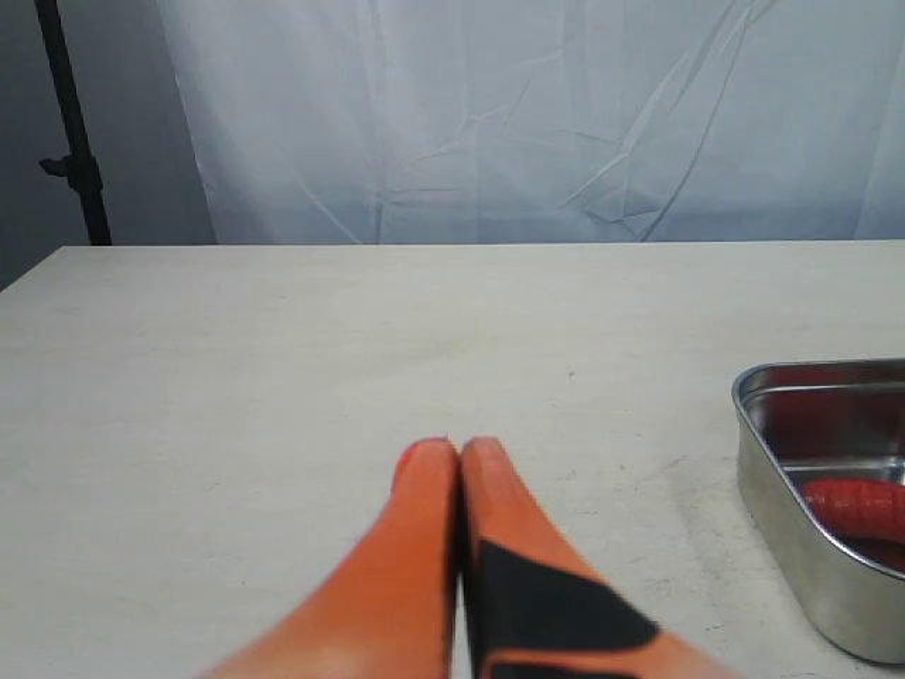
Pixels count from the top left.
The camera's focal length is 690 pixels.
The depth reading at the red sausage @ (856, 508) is 0.35 m.
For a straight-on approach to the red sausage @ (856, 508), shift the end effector 0.20 m right and 0.14 m down.
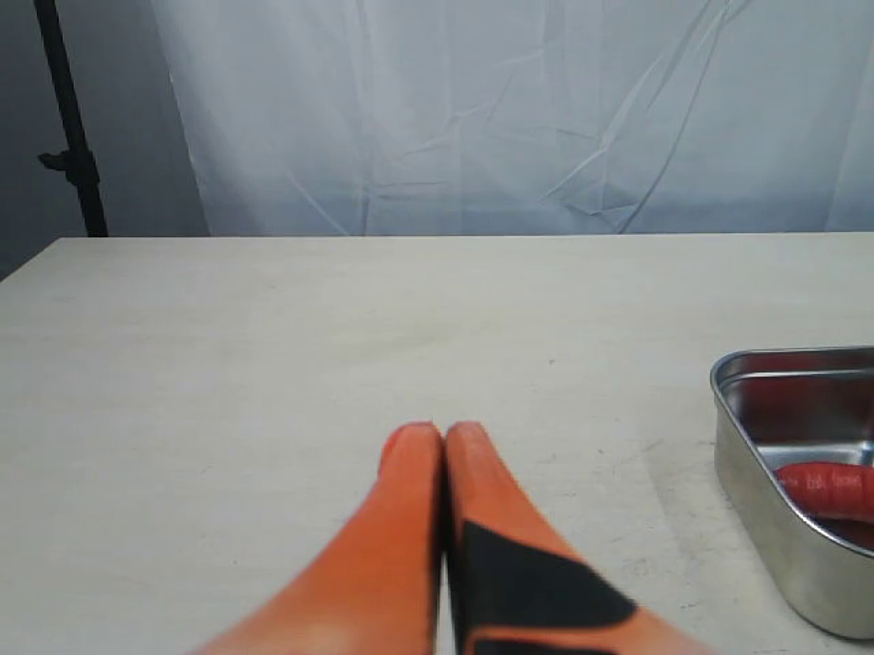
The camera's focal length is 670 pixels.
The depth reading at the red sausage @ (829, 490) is 0.35 m.
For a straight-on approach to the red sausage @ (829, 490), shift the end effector 0.20 m right and 0.14 m down.
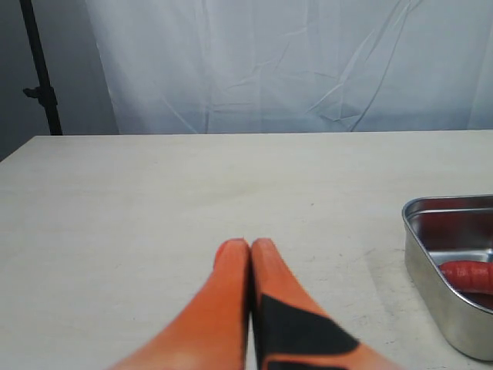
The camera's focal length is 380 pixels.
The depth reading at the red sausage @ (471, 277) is 0.34 m.
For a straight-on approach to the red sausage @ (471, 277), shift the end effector 0.20 m right and 0.14 m down.
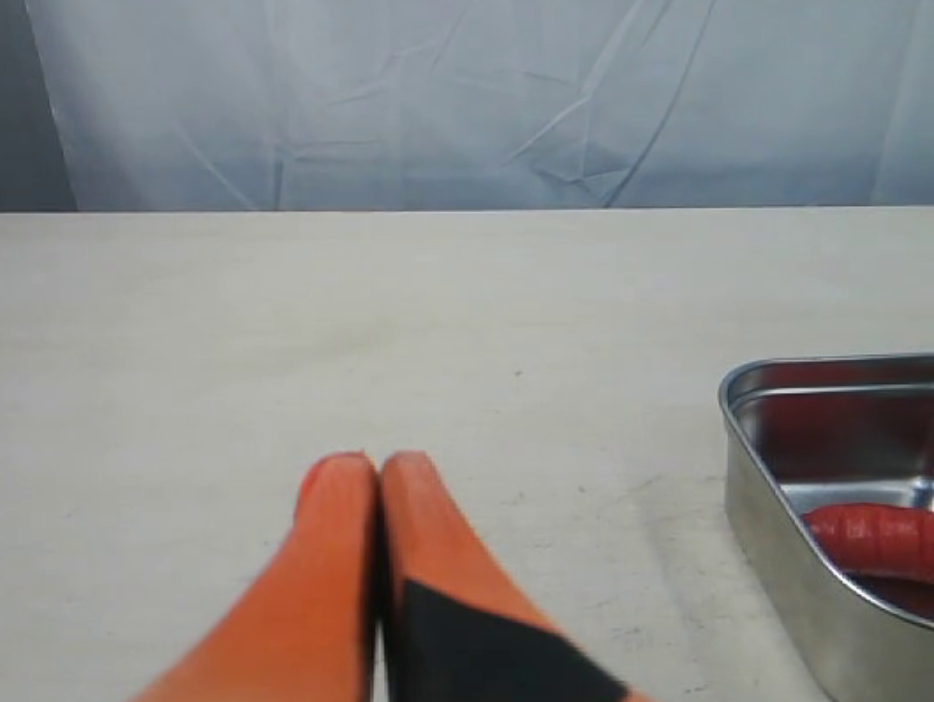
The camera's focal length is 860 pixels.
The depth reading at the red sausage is 0.35 m.
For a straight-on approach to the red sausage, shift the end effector 0.20 m right and 0.14 m down.
